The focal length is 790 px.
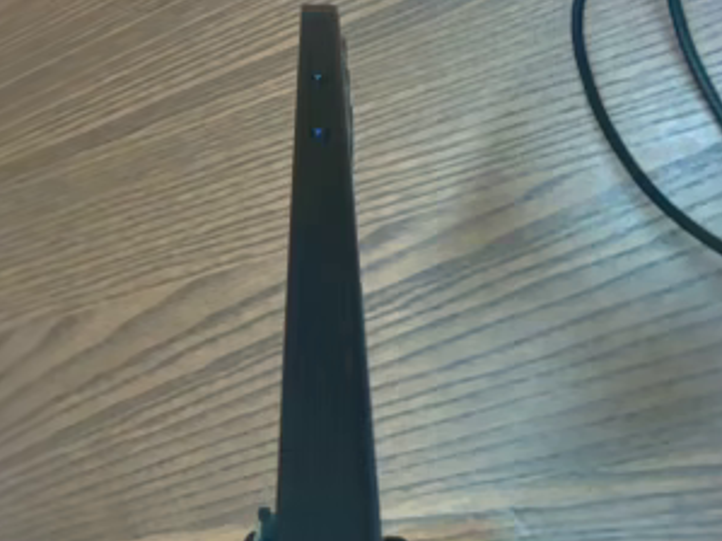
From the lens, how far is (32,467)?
41.5 cm

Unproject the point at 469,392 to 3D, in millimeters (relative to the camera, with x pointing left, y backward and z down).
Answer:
(-46, -333, 52)

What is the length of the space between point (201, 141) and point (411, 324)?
139 mm

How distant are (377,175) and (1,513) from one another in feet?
0.913

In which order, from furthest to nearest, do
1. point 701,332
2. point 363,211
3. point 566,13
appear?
point 363,211
point 566,13
point 701,332

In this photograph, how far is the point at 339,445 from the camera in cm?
7.8

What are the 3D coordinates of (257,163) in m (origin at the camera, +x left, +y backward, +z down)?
(0.049, -0.373, -0.051)

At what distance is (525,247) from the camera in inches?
12.88

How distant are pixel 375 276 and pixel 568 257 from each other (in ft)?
0.275

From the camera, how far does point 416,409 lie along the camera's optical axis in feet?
1.120

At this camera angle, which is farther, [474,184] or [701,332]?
[474,184]

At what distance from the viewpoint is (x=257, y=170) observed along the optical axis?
0.373 m

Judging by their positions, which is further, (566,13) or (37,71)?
(37,71)

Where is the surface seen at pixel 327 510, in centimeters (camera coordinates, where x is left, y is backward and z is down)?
(0.3, -7.3, 2.3)

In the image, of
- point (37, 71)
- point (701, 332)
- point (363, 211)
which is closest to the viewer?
point (701, 332)

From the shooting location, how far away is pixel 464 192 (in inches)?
13.28

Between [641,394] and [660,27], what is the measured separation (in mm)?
145

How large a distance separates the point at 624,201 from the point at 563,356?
6.7 centimetres

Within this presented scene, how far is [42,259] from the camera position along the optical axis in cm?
41.7

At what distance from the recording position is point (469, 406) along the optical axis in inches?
13.11

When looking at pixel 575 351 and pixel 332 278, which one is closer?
pixel 332 278

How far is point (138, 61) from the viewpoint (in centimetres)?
40.0

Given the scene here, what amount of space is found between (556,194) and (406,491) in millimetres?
142
